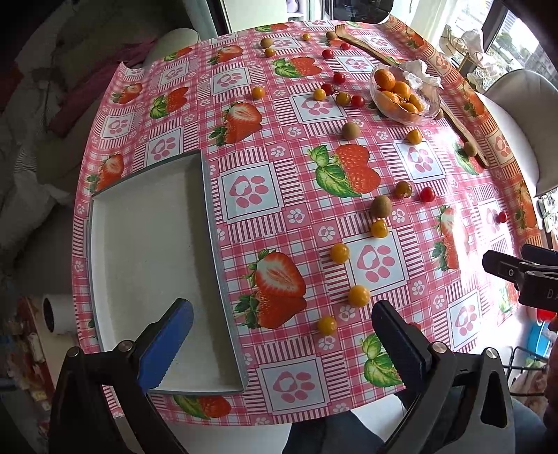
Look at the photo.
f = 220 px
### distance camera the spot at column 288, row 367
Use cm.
21.6cm.

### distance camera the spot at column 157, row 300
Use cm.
23.6cm.

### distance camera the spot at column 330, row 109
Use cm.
28.2cm.

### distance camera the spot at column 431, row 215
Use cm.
24.0cm.

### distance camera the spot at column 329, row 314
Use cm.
22.6cm.

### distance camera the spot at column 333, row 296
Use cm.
23.0cm.

